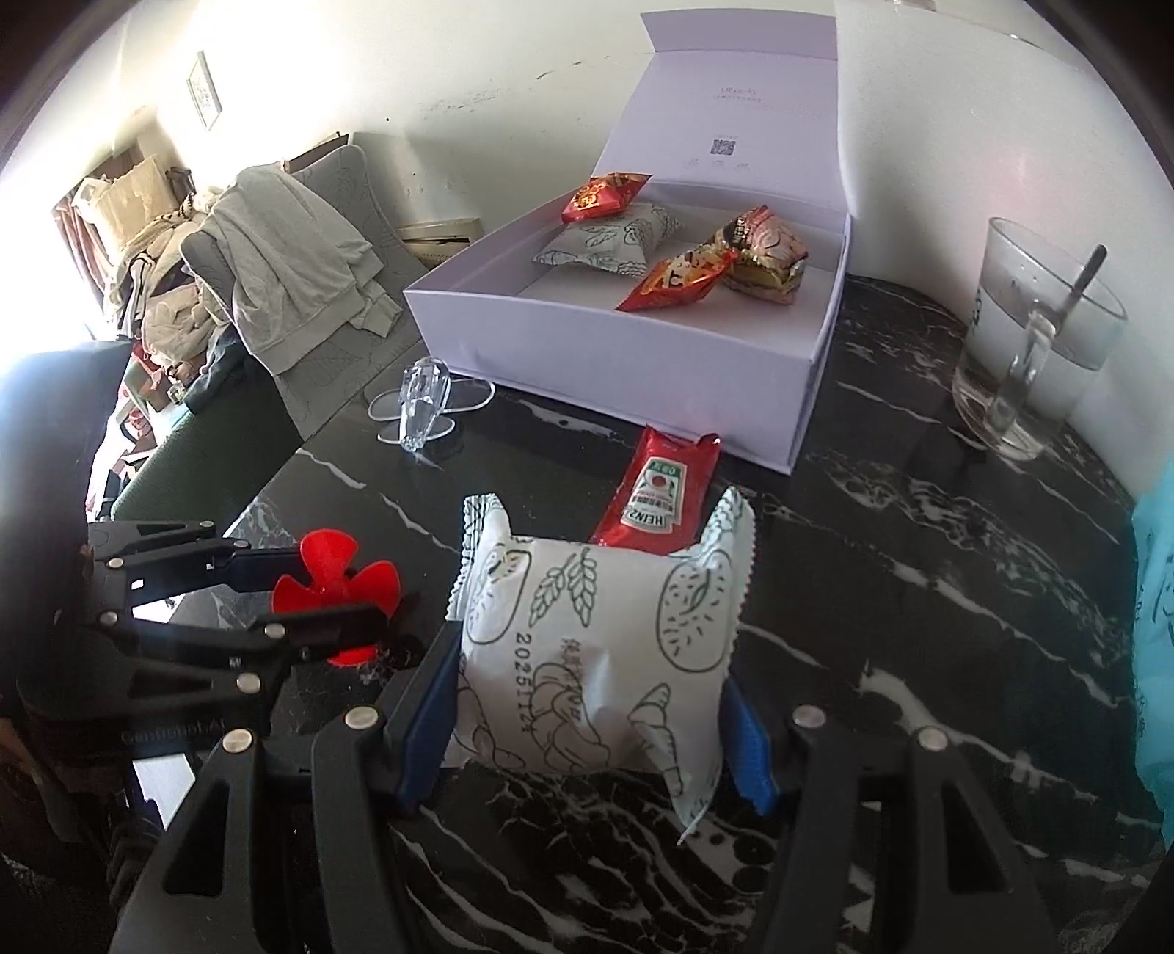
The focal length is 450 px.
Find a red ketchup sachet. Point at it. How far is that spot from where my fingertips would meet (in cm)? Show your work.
Where the fingertips would meet: pixel (587, 632), depth ≈ 12.9 cm
Red ketchup sachet: pixel (654, 511), depth ≈ 17.5 cm
Ahead = object depth - fingertip depth = 17.5 - 12.9 = 4.6 cm
Right of the fingertips ≈ 2.6 cm
Down from the fingertips ≈ -3.5 cm
Distance = sqrt(ahead^2 + right^2 + down^2) = sqrt(4.6^2 + 2.6^2 + (-3.5)^2) = 6.3 cm
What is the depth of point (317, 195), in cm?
63.8
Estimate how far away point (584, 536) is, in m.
0.183
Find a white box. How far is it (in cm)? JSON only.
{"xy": [735, 365], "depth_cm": 15.7}
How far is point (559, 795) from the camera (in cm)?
12.5
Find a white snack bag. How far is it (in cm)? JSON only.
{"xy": [593, 654], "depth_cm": 8.8}
